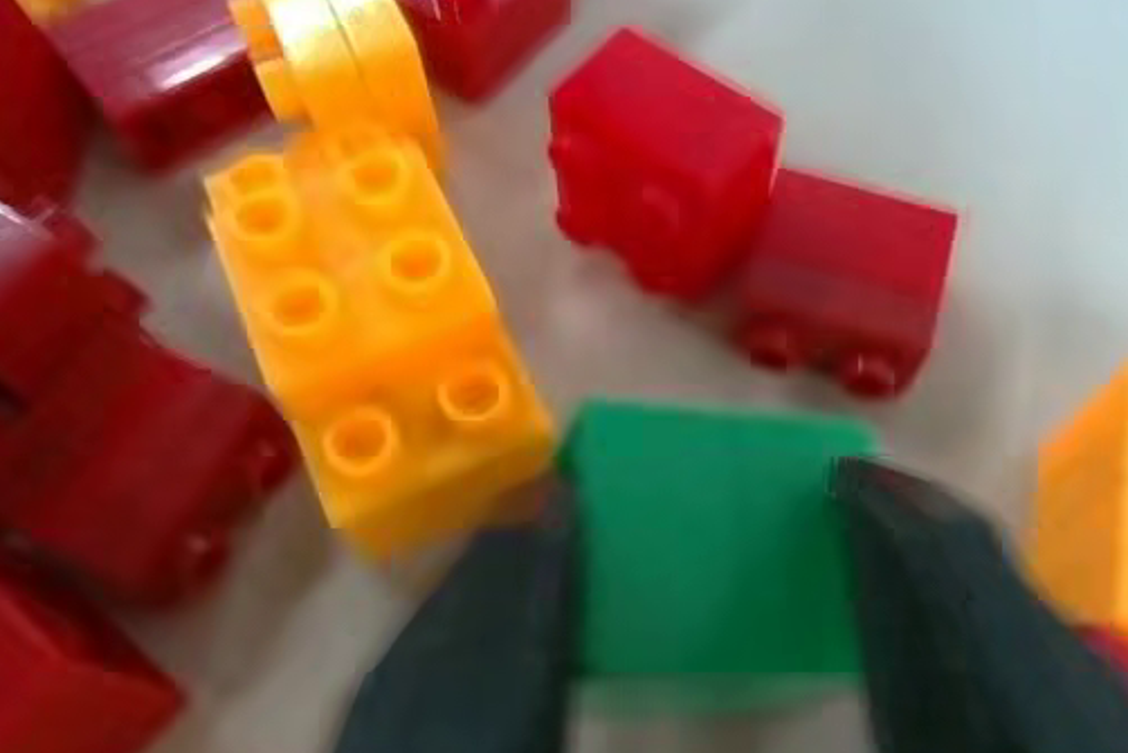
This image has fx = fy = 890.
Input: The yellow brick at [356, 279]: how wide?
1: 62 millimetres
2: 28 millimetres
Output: 2
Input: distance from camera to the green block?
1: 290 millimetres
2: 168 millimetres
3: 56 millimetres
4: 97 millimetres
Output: 4
